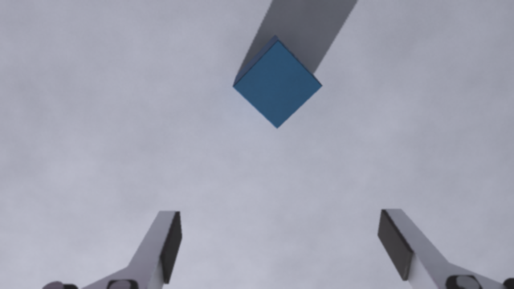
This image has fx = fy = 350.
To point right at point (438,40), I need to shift 115 millimeters right and 47 millimeters up.
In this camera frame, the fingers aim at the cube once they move up.
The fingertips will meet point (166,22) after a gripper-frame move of 64 millimeters left, 58 millimeters up and 142 millimeters forward.
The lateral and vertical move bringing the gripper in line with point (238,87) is 17 millimeters left and 24 millimeters up.
